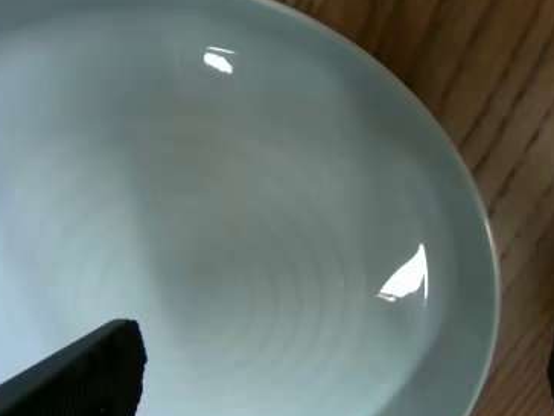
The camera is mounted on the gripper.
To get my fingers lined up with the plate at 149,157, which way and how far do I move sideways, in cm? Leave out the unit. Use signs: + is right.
-5.4
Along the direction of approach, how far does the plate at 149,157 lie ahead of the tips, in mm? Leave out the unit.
57
